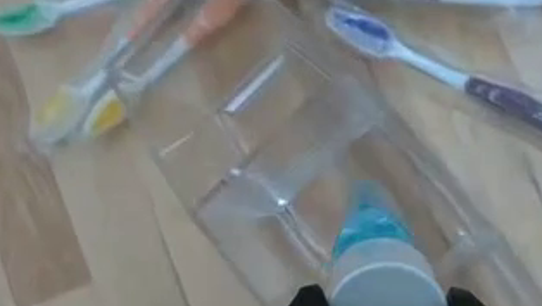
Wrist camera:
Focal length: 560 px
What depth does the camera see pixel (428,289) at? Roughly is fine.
Estimated at 10 cm.
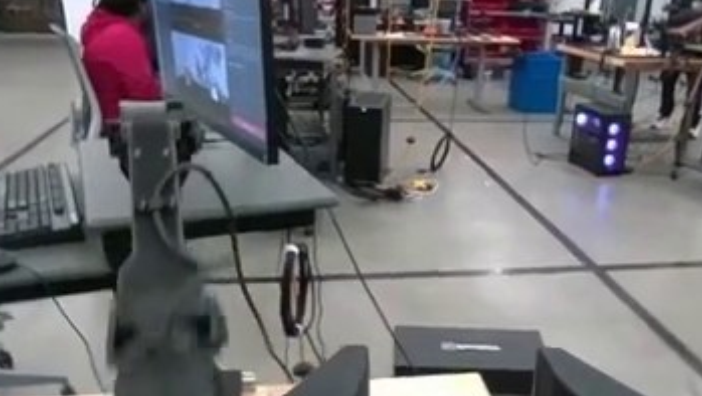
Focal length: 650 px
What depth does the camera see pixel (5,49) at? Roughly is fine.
Estimated at 669 cm.
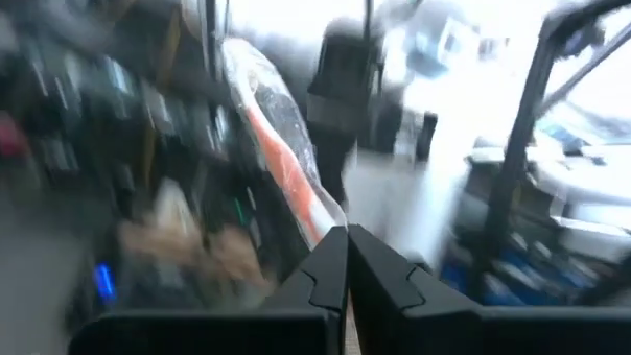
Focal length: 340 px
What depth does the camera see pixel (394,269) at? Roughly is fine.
Estimated at 7 cm.
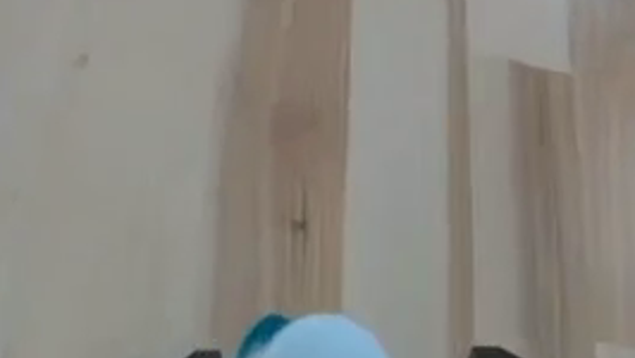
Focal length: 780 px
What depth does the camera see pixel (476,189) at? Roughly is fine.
Estimated at 26 cm.
